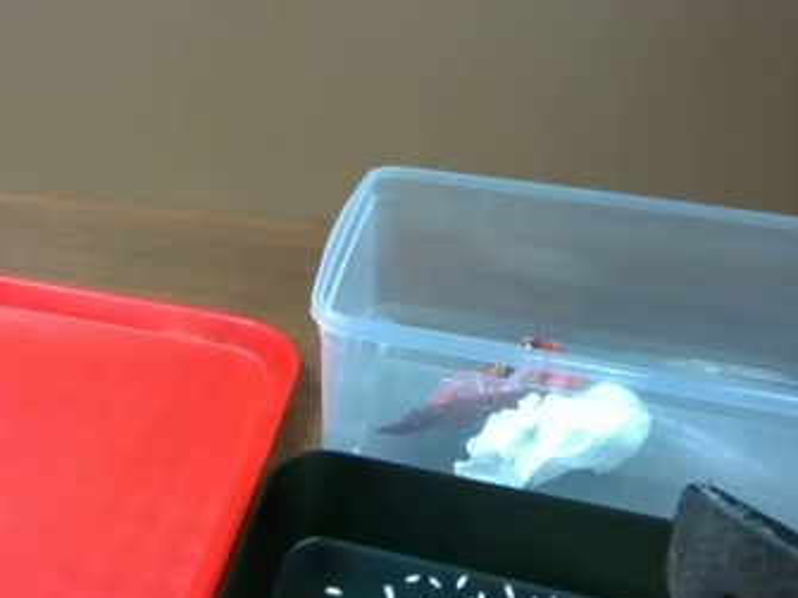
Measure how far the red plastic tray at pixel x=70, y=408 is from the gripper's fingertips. 33.1cm
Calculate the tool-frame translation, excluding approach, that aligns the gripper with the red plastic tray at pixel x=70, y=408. left 12.0cm and down 17.6cm
